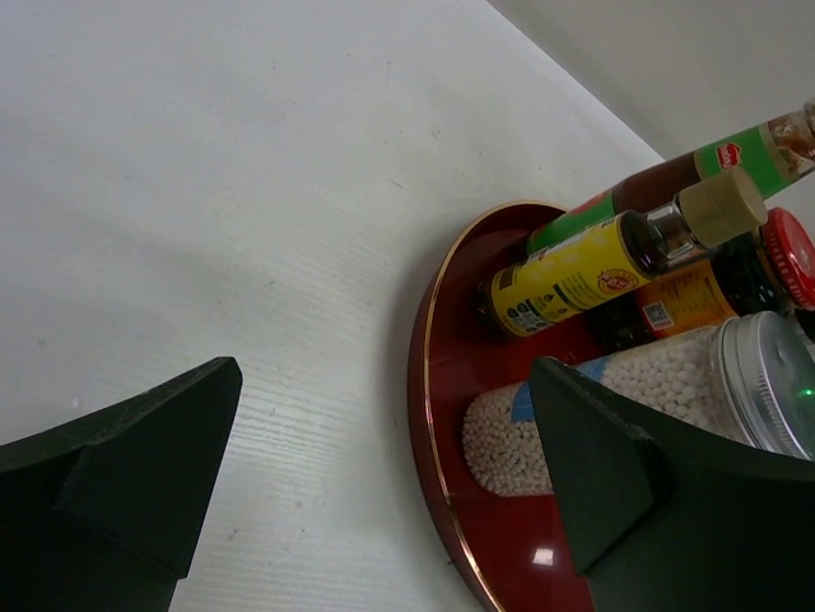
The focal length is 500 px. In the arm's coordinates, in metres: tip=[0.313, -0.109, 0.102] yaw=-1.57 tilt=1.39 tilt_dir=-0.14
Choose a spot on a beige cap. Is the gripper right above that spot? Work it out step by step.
Beige cap: at (722, 207)
Where the gripper would land: (264, 425)
Error right in the picture ≈ 0.127 m
Error up in the picture ≈ 0.079 m
Picture right, in the arm's axes = (cos(yaw), sin(yaw)) = (cos(-1.57), sin(-1.57)) = (0.001, -1.000)
Picture up, in the arm's axes = (-sin(yaw), cos(yaw)) = (1.000, 0.001)
Move = error right × picture right + error up × picture up = 0.127 × (0.001, -1.000) + 0.079 × (1.000, 0.001) = (0.079, -0.127) m
New position = tip + move = (0.313, -0.109) + (0.079, -0.127) = (0.392, -0.236) m
Distance to move = √(0.079² + (-0.127)²) = 0.150 m
Lined up (within 0.02 m)? 0.150 ≥ 0.02, so no
